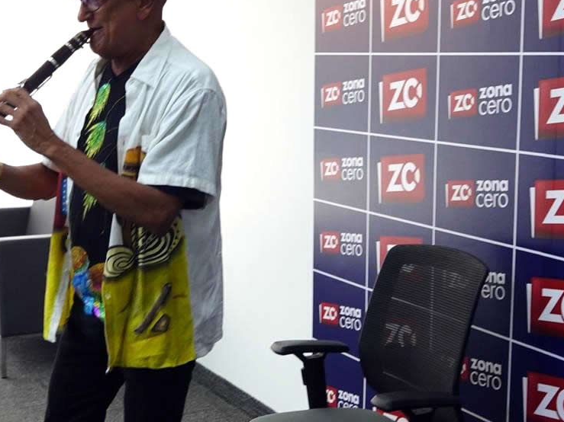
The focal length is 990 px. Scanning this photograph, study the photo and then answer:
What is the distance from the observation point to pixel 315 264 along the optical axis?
11.9 feet

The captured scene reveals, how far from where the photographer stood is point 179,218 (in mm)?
2257

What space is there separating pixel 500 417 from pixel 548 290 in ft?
1.42

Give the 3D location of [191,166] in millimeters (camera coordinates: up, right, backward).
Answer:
(97, -197, -2140)

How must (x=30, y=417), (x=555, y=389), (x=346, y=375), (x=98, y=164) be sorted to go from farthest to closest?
(x=30, y=417) → (x=346, y=375) → (x=555, y=389) → (x=98, y=164)

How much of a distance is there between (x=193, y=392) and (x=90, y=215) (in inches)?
91.8

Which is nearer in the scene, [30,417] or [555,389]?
[555,389]

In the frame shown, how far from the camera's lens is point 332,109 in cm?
349

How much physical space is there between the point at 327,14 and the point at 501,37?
3.00ft

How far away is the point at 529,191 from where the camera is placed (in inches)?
105

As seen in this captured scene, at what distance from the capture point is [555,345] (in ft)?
8.56

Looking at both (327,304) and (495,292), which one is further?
(327,304)

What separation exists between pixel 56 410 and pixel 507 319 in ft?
4.07

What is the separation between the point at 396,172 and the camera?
10.4 ft

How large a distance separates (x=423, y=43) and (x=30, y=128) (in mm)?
1367

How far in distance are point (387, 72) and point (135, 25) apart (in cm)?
114

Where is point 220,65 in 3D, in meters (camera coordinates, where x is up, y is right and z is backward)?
(0.65, -0.27, -4.39)

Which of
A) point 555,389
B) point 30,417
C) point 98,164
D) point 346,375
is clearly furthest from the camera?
point 30,417

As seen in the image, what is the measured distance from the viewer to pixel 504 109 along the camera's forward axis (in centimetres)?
273

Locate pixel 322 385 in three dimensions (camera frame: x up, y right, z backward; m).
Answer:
(-0.52, 0.12, -2.93)

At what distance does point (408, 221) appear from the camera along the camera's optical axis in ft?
10.2

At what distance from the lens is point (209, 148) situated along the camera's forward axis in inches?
86.0
